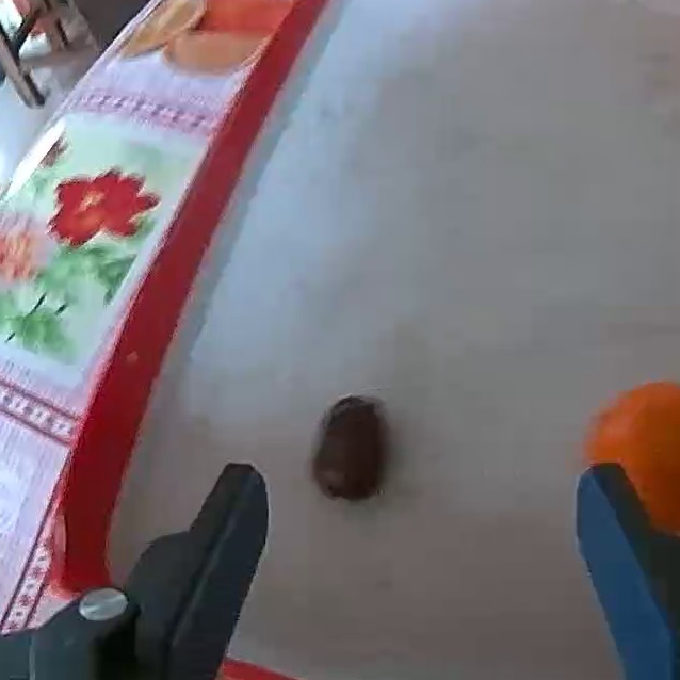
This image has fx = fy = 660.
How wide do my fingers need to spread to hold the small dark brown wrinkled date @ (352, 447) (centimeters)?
1.9 centimeters.

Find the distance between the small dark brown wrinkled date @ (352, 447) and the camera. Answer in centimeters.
15.7 centimeters.

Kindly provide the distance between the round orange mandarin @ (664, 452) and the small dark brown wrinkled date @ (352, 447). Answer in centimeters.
7.4 centimeters.

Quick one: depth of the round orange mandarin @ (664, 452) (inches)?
5.5 inches.

